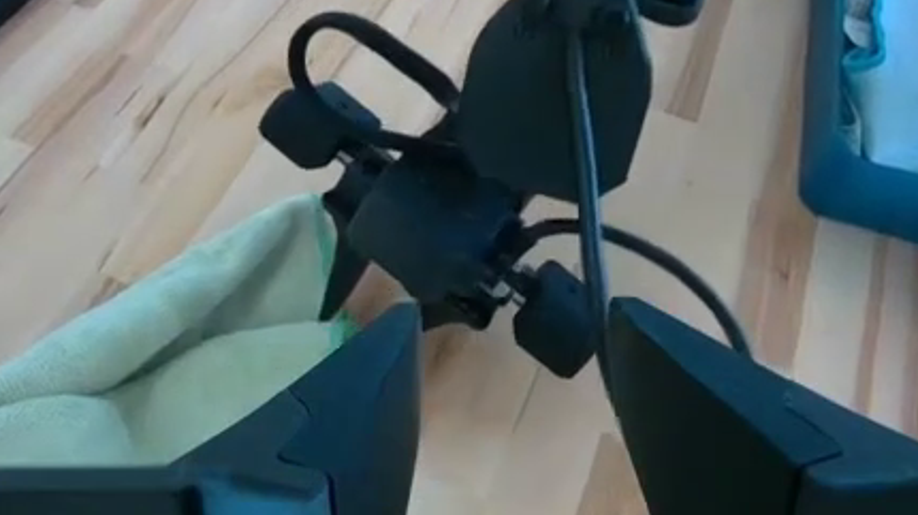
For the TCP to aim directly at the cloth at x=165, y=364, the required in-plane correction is 157 millimetres to the left and 141 millimetres down.
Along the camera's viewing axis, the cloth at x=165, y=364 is 355 millimetres out.
